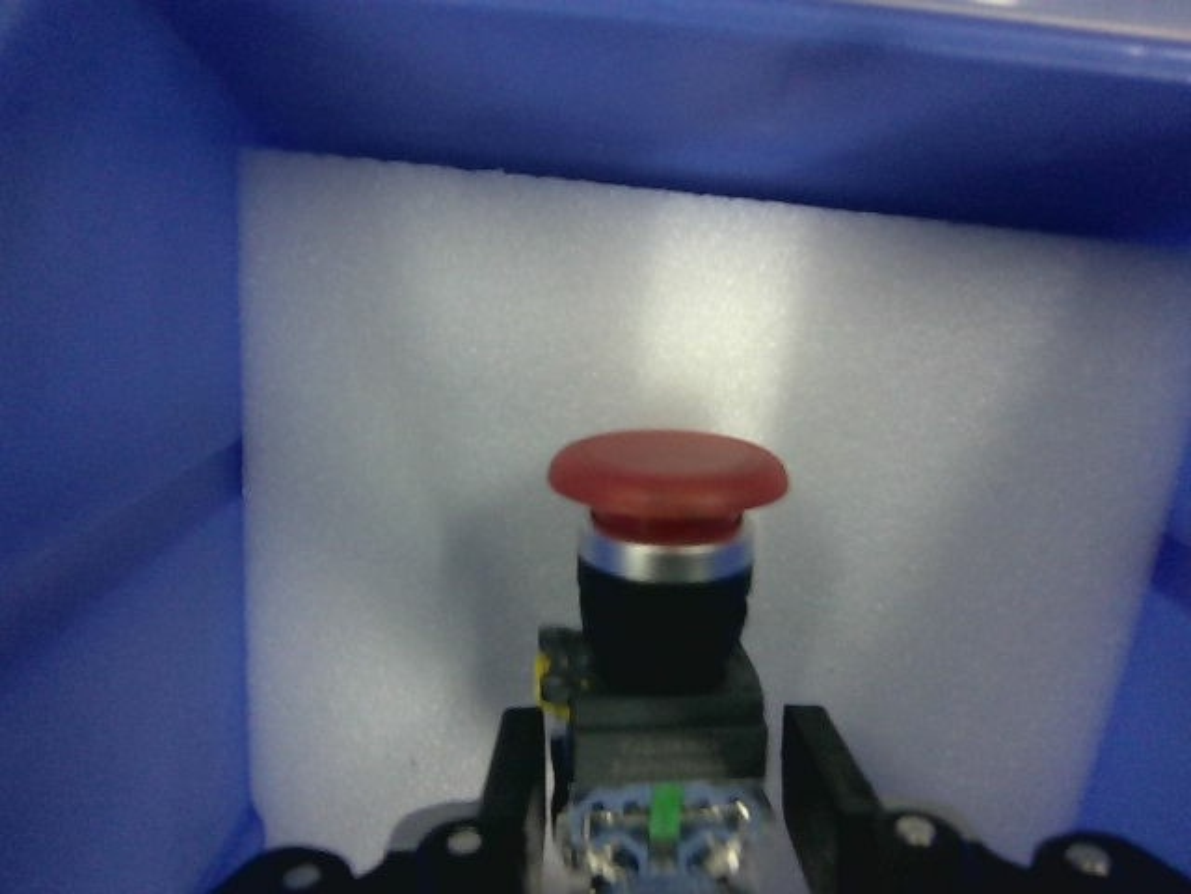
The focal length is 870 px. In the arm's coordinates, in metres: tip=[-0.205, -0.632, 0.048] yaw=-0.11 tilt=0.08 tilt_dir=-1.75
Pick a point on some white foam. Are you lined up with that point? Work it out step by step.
White foam: pixel (964, 390)
Spot straight below the gripper: (662, 758)
Error right in the picture: about 0.058 m
Error up in the picture: about 0.066 m
Picture right, in the arm's axes = (cos(yaw), sin(yaw)) = (cos(-0.11), sin(-0.11)) = (0.994, -0.110)
Picture up, in the arm's axes = (-sin(yaw), cos(yaw)) = (0.110, 0.994)
Move = error right * picture right + error up * picture up = 0.058 * (0.994, -0.110) + 0.066 * (0.110, 0.994) = (0.065, 0.059) m
Target = tip + move = (-0.205, -0.632) + (0.065, 0.059) = (-0.140, -0.573) m
Distance to move = sqrt(0.065^2 + 0.059^2) = 0.088 m
Lined up (within 0.02 m)? 0.088 >= 0.02, so no
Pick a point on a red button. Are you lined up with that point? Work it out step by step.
Red button: pixel (667, 488)
Spot straight below the gripper: (662, 758)
Error right in the picture: about 0.001 m
Error up in the picture: about 0.056 m
Picture right, in the arm's axes = (cos(yaw), sin(yaw)) = (cos(-0.11), sin(-0.11)) = (0.994, -0.110)
Picture up, in the arm's axes = (-sin(yaw), cos(yaw)) = (0.110, 0.994)
Move = error right * picture right + error up * picture up = 0.001 * (0.994, -0.110) + 0.056 * (0.110, 0.994) = (0.007, 0.056) m
Target = tip + move = (-0.205, -0.632) + (0.007, 0.056) = (-0.198, -0.576) m
Distance to move = sqrt(0.007^2 + 0.056^2) = 0.056 m
Lined up (within 0.02 m)? 0.056 >= 0.02, so no
